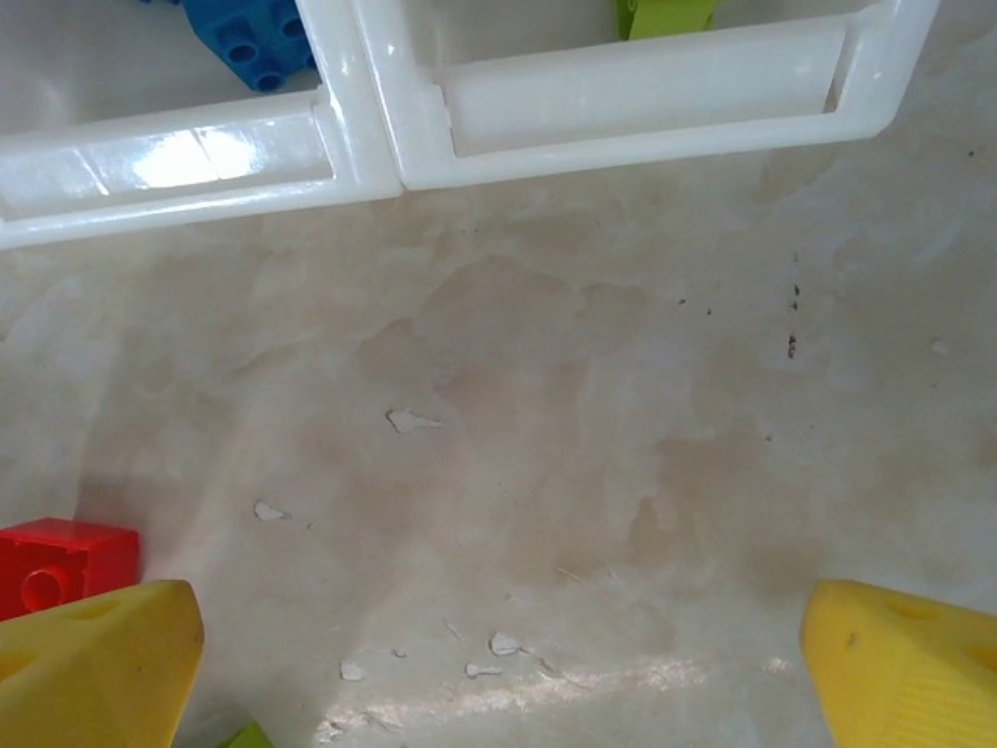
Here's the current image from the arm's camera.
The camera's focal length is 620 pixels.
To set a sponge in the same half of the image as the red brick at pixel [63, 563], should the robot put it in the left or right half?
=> left
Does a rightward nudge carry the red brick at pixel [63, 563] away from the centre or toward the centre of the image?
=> toward the centre
